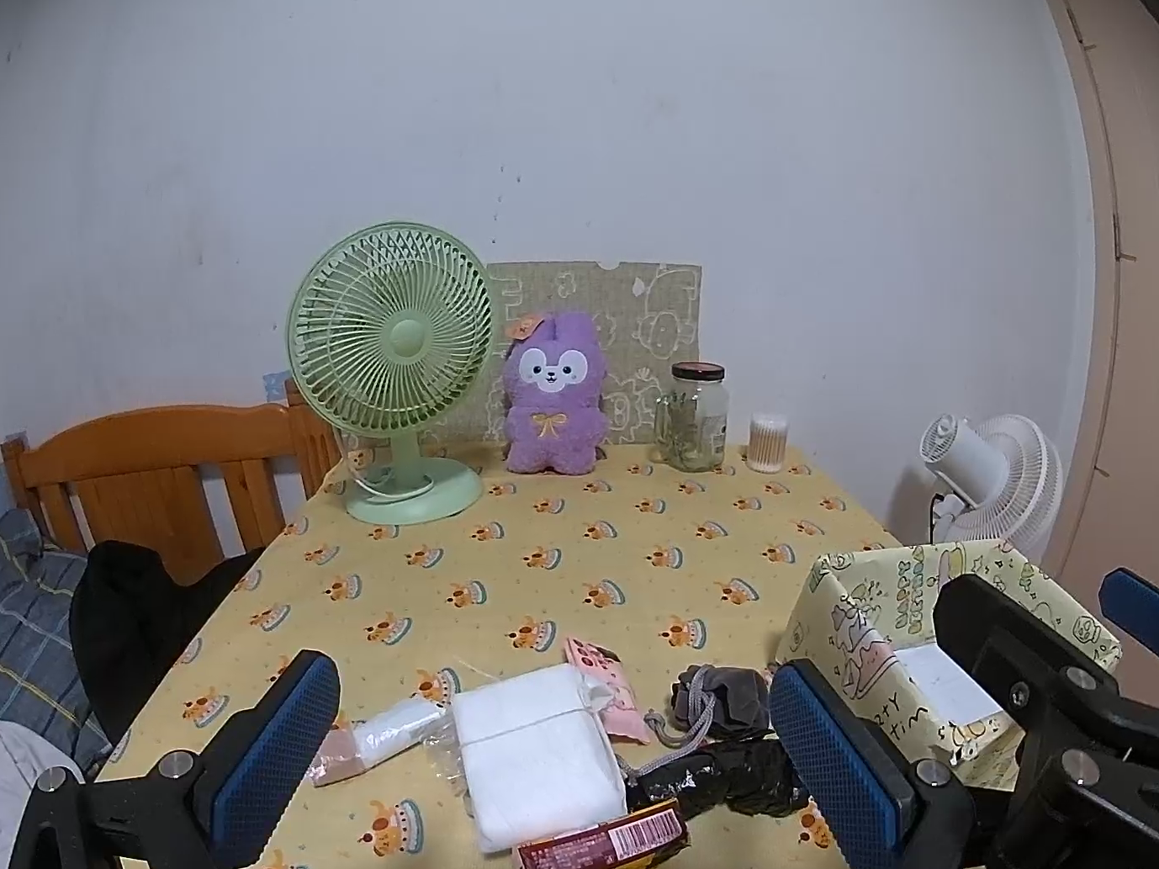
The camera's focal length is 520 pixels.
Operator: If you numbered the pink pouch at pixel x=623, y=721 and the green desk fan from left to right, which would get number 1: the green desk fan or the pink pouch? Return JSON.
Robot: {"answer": "the green desk fan"}
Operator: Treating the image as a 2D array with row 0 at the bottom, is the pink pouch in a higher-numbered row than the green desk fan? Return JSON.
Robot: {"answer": "no"}
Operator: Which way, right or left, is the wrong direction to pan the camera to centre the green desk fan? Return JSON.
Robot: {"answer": "right"}
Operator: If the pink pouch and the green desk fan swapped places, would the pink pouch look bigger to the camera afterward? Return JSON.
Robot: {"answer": "no"}
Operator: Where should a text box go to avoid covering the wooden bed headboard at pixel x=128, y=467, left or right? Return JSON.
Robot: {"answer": "right"}
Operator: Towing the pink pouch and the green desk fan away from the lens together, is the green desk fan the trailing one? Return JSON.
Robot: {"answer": "no"}
